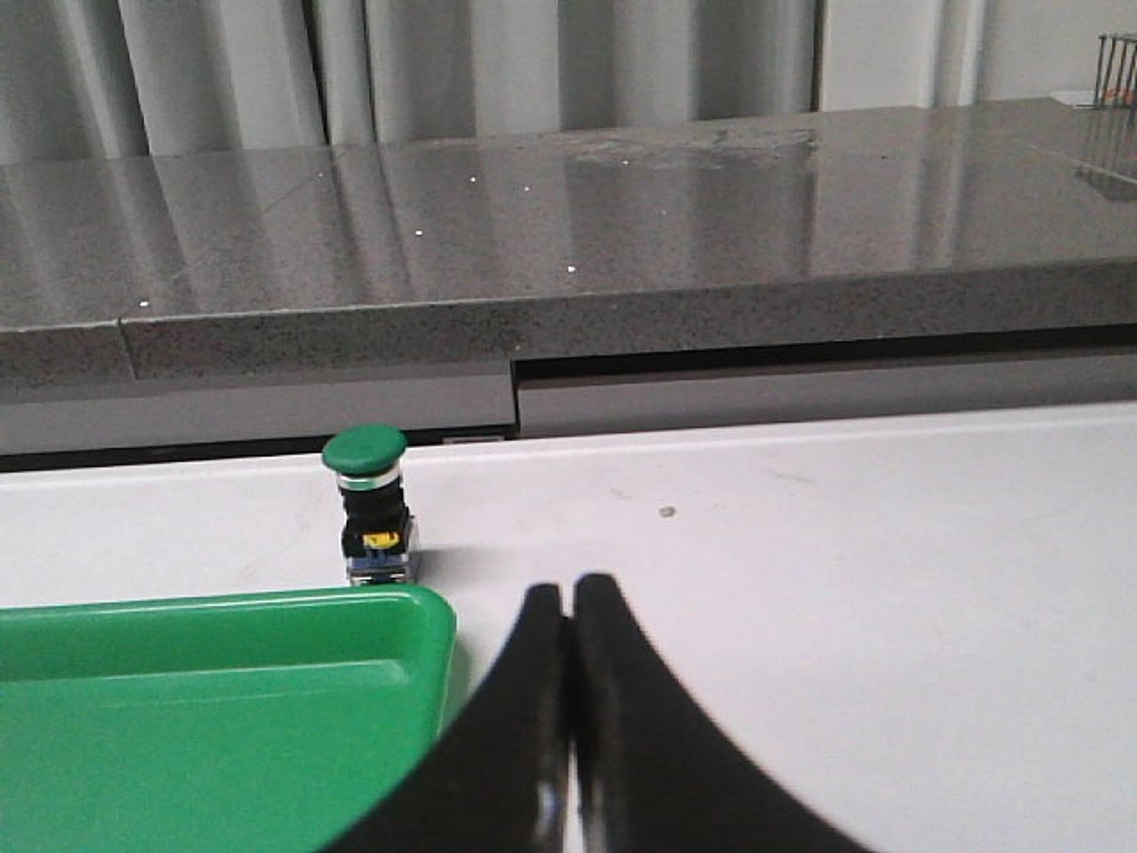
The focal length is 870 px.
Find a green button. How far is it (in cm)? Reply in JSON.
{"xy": [361, 452], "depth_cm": 39.7}
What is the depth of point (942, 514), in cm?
46.2
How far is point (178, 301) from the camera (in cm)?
54.4
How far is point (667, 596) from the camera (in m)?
0.414
